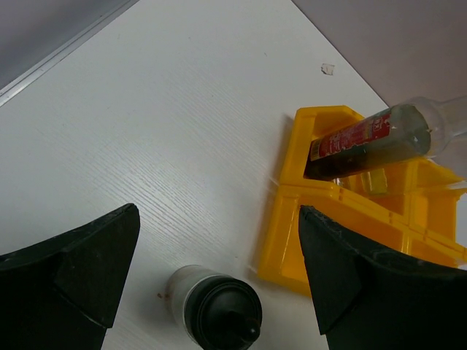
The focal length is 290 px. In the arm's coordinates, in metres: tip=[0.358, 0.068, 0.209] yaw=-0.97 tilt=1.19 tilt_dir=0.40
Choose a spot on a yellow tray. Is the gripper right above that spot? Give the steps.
Yellow tray: pixel (409, 220)
Spot straight below the gripper: (148, 232)
Gap right in the picture ≈ 0.331 m
Gap up in the picture ≈ 0.022 m
Picture right, in the arm's axes = (cos(yaw), sin(yaw)) = (cos(-0.97), sin(-0.97)) = (0.565, -0.825)
Picture up, in the arm's axes = (-sin(yaw), cos(yaw)) = (0.825, 0.565)
Move = gap right * picture right + gap up * picture up = 0.331 * (0.565, -0.825) + 0.022 * (0.825, 0.565) = (0.205, -0.261) m
New position = tip + move = (0.358, 0.068) + (0.205, -0.261) = (0.563, -0.193) m
Distance to move = sqrt(0.205^2 + (-0.261)^2) = 0.332 m
Lined up (within 0.02 m)? 0.332 >= 0.02, so no
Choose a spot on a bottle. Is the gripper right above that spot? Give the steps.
Bottle: pixel (417, 127)
Spot straight below the gripper: (148, 232)
Gap right in the picture ≈ 0.225 m
Gap up in the picture ≈ 0.100 m
Picture right, in the arm's axes = (cos(yaw), sin(yaw)) = (cos(-0.97), sin(-0.97)) = (0.565, -0.825)
Picture up, in the arm's axes = (-sin(yaw), cos(yaw)) = (0.825, 0.565)
Move = gap right * picture right + gap up * picture up = 0.225 * (0.565, -0.825) + 0.100 * (0.825, 0.565) = (0.210, -0.129) m
New position = tip + move = (0.358, 0.068) + (0.210, -0.129) = (0.568, -0.061) m
Distance to move = sqrt(0.210^2 + (-0.129)^2) = 0.246 m
Lined up (within 0.02 m)? 0.246 >= 0.02, so no
